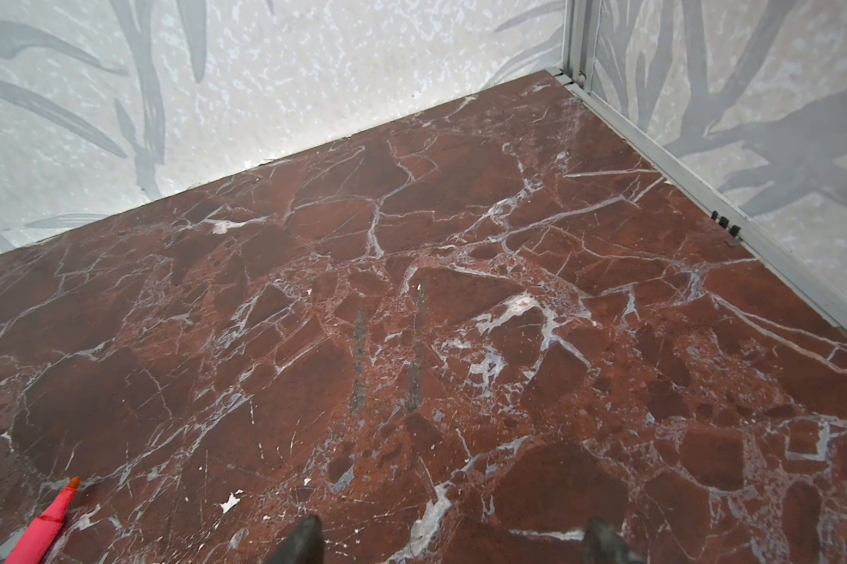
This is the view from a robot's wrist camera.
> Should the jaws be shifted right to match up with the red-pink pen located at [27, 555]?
nope
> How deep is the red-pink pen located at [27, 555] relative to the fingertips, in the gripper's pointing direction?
about 0.084 metres
